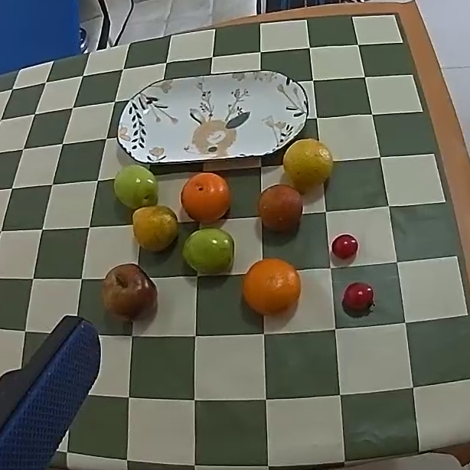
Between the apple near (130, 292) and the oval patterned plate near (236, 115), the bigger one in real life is the oval patterned plate.
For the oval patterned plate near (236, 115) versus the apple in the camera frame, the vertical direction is up.
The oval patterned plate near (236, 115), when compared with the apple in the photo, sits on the right.
